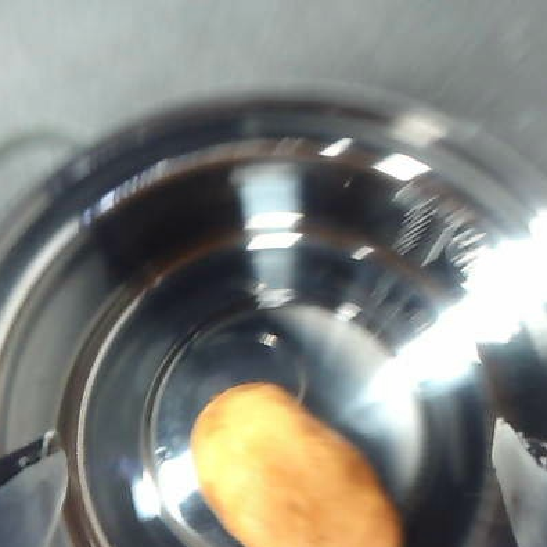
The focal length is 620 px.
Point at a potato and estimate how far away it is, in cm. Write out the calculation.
Pixel: (285, 483)
Edges: (245, 545), (343, 437)
Span in pixels = sqrt((343 - 245)**2 + (545 - 437)**2) = 146 px
Actual span ~ 5.3 cm
Distance = focal length * actual span / span in pixels = 620 * 5.3 / 146 = 22.5 cm
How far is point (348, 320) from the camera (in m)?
0.319
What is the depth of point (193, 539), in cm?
28.5
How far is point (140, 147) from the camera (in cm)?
22.1
